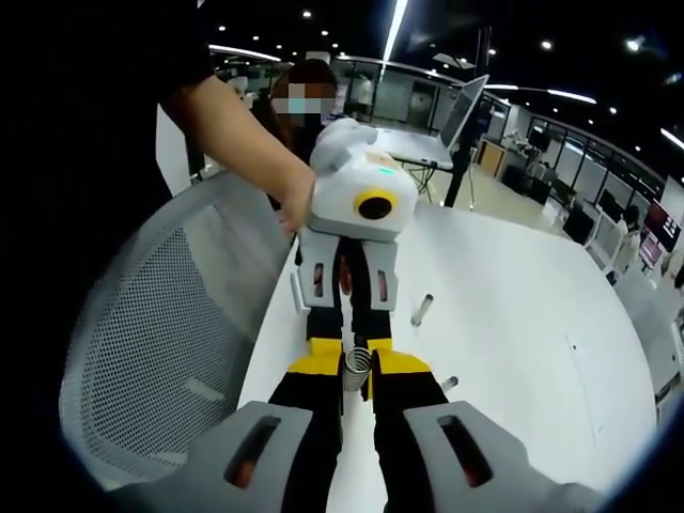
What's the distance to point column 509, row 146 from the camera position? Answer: 156.7 inches
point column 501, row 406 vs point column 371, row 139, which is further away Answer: point column 501, row 406
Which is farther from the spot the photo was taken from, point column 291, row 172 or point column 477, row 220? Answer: point column 477, row 220
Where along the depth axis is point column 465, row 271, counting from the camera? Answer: 16.3 inches
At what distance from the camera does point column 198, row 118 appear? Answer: 7.7 inches
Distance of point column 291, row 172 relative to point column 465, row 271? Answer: 14.7 inches
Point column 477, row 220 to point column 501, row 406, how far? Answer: 21.2 inches
